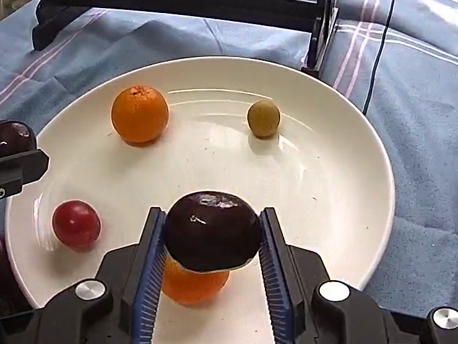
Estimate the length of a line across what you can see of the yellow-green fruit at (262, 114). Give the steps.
Physical span ~ 2.8 cm
Endpoints: (259, 100), (269, 137)
Apparent span = sqrt((269 - 259)**2 + (137 - 100)**2) = 38 px
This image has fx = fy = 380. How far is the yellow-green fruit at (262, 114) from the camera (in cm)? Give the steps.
Depth = focal length * physical span / apparent span = 380 * 2.8 / 38 = 28.0 cm
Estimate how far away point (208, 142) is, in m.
0.294
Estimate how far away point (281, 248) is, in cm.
9.6
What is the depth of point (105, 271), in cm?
8.8
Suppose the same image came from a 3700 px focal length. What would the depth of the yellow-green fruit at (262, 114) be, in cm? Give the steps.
Depth = focal length * physical span / apparent span = 3700 * 2.8 / 38 = 272.6 cm
